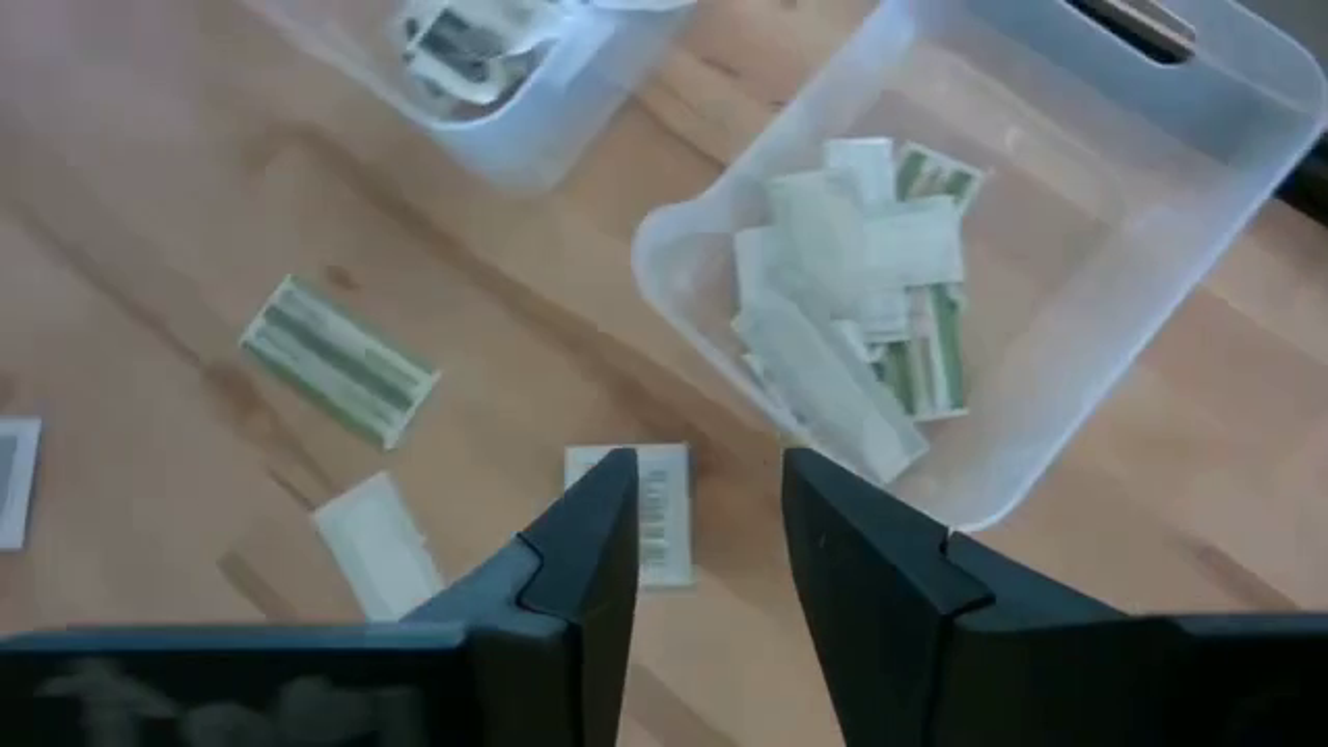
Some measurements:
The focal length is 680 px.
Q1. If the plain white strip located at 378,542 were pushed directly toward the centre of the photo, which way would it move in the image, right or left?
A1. right

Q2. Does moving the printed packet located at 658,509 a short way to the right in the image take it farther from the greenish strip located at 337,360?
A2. yes

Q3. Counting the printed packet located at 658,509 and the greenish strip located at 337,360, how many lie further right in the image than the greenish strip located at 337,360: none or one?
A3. one

